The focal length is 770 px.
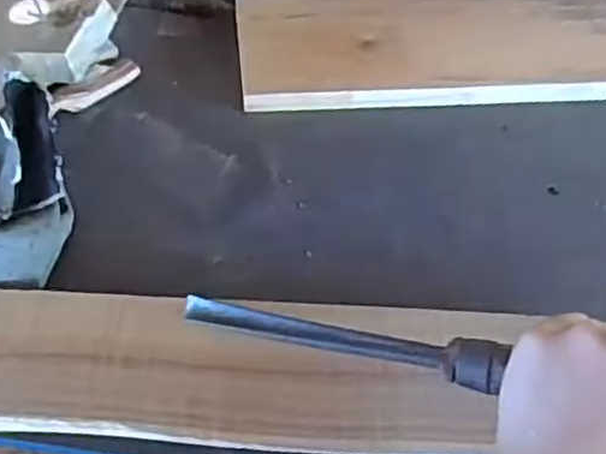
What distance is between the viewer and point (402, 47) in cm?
50.3

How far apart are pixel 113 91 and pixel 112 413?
226 millimetres

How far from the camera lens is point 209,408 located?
14.19 inches

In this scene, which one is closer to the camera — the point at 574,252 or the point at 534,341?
the point at 534,341

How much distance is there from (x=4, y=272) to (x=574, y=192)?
32.8cm

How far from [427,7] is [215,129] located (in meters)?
0.167

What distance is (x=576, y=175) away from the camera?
47.5 centimetres

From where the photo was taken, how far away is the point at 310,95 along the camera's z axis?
490 millimetres

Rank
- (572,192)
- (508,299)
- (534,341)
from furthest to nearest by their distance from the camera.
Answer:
(572,192)
(508,299)
(534,341)

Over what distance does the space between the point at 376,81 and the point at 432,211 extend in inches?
3.76

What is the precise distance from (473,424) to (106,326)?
0.181 m

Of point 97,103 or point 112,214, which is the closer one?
point 112,214

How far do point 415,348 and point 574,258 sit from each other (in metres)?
0.142

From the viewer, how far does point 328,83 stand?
492 mm

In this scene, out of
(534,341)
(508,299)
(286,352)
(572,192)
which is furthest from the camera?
(572,192)

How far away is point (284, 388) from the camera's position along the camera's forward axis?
370 mm

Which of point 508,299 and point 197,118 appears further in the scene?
point 197,118

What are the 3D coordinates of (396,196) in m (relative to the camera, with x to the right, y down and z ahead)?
(0.055, -0.018, 0.461)

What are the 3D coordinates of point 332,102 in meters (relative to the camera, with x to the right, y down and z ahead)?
(0.018, -0.079, 0.490)

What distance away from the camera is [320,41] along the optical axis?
0.510 m

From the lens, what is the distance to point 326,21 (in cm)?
51.9

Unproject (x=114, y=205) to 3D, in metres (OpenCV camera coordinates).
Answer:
(-0.109, -0.012, 0.443)

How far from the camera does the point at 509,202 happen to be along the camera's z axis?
0.462 metres
